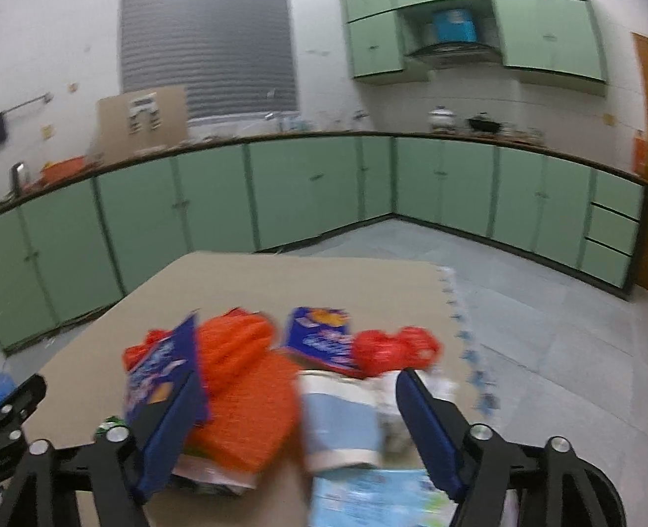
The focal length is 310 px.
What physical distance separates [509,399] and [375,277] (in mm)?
757

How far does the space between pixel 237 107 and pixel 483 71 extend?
2167 mm

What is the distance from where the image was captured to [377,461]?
0.568 feet

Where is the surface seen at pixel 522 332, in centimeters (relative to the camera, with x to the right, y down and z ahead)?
(90.1, 28.3, 112.7)

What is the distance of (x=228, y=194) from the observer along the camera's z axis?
171.3 cm

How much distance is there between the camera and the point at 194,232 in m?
1.647

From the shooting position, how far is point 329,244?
2221 mm

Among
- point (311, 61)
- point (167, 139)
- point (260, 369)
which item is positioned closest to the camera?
point (260, 369)

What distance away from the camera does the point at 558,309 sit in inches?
49.63

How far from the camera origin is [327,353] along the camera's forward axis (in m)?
0.304

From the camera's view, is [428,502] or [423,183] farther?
[423,183]

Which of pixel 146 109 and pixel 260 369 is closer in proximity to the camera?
pixel 260 369

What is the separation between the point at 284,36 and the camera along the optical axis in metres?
2.113

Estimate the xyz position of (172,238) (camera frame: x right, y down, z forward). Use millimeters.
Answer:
(-851, -159, 1568)

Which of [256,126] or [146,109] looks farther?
[256,126]

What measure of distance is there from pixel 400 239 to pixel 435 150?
801 mm

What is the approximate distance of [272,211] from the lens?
193.4 centimetres

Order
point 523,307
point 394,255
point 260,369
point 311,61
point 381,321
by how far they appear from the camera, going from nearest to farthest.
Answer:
1. point 260,369
2. point 381,321
3. point 523,307
4. point 394,255
5. point 311,61

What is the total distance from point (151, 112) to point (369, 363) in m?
1.883

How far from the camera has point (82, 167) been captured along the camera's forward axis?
3.823 ft

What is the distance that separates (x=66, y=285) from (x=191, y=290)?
1.343 meters

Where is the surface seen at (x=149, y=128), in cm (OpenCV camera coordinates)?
(-102.1, -84.2, 147.2)

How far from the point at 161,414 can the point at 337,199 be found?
2245 millimetres
